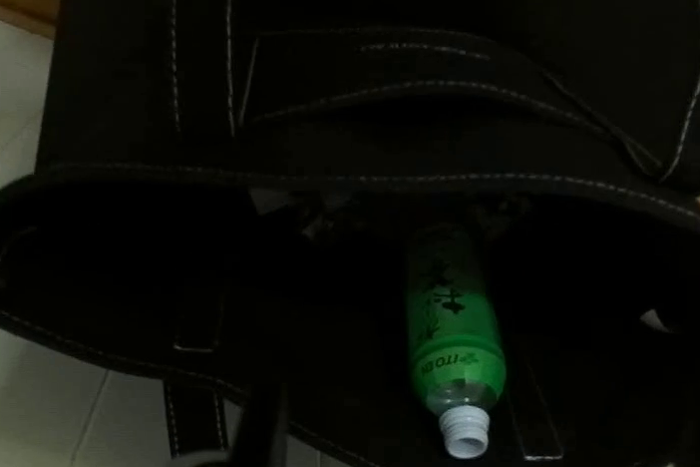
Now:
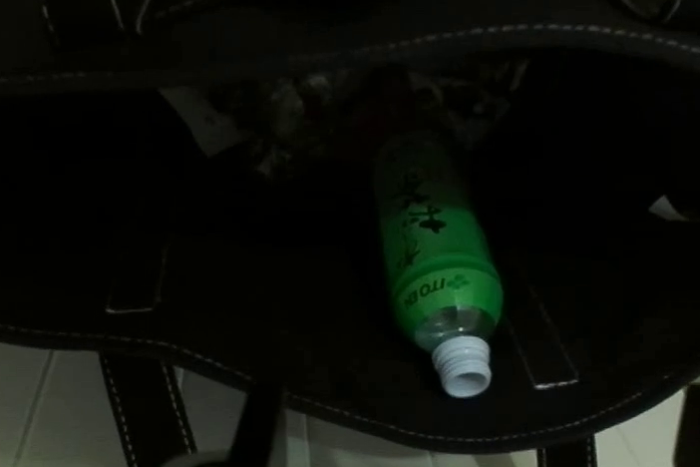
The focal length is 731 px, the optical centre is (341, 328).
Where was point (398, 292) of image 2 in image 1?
[416, 361]
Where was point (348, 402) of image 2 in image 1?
[364, 450]
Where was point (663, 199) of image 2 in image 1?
[652, 312]
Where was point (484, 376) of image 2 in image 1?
[482, 442]
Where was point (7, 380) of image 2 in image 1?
[69, 392]
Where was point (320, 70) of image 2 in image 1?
[380, 189]
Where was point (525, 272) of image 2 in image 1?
[527, 356]
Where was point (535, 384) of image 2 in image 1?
[525, 455]
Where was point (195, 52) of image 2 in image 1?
[288, 160]
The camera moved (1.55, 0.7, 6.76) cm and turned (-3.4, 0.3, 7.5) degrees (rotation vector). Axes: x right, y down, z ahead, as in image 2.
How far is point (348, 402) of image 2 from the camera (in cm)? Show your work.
In image 1: (364, 450)
Lens distortion: small
Corrected for the turn = (364, 450) rotated by (3.4, -0.3, -7.5) degrees = (373, 402)
Disparity in x = 373 - 348 = 25 px
Pixels from centre = 373 - 341 = 32 px
Depth = (focal length × move right - pixels from centre × move ahead) / disparity = (731 × 1.55 - 32 × 6.76) / 25 = (1133.05 - 216.32) / 25 = 916.73 / 25 = 36.7 cm
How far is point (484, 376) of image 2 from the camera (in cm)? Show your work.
In image 1: (482, 442)
Lens distortion: small
Corrected for the turn = (482, 442) rotated by (3.4, -0.3, -7.5) degrees = (488, 379)
Disparity in x = 488 - 484 = 4 px, too small to triangulate
Depth by eye ≈ 39.5 cm
